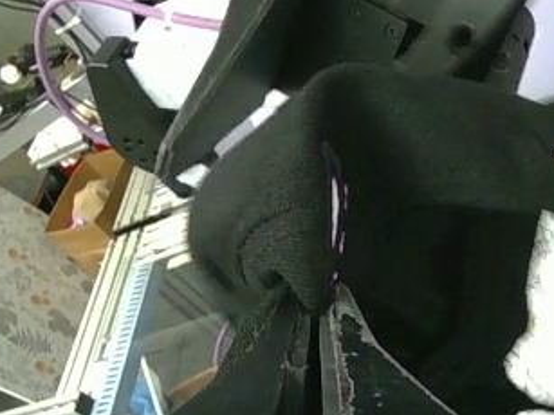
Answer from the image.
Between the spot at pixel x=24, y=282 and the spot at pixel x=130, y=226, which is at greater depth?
spot at pixel x=24, y=282
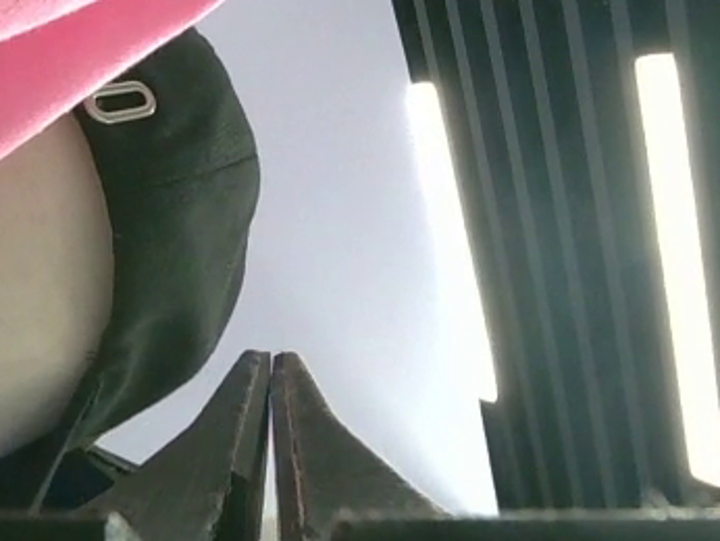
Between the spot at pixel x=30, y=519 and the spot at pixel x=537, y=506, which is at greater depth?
spot at pixel x=537, y=506
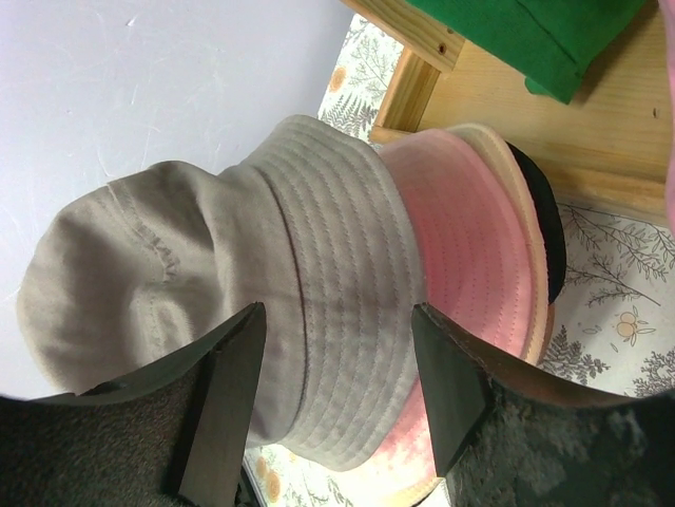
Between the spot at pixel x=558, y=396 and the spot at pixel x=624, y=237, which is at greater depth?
spot at pixel x=624, y=237
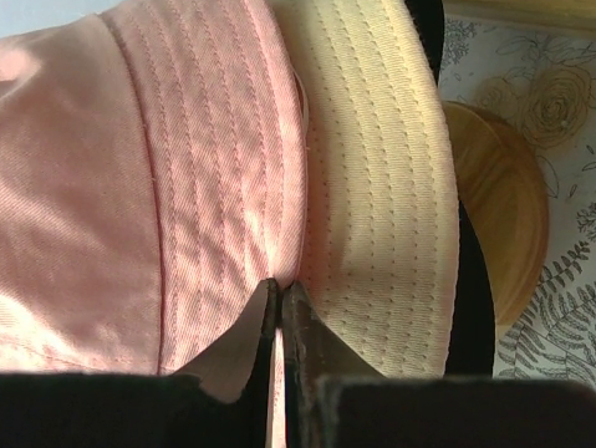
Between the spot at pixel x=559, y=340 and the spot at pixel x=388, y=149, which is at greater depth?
spot at pixel x=559, y=340
